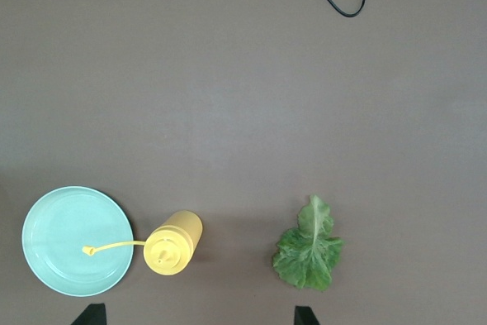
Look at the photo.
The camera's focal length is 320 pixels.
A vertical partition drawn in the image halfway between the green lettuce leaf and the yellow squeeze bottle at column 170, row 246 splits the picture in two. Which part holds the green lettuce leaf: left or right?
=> right
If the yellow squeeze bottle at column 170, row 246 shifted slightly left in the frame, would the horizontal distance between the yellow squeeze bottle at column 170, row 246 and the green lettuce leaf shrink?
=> no
